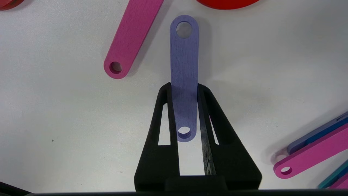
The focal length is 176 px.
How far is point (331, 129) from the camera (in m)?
0.140
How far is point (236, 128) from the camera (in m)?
0.149
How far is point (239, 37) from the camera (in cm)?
12.0
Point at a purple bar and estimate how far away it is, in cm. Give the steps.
Location: (183, 73)
Edges: (184, 15), (184, 142)
Span in pixels = 142 - 15 = 127 px
Actual span ≈ 8.7 cm
Depth = focal length * actual span / span in pixels = 176 * 8.7 / 127 = 12.1 cm
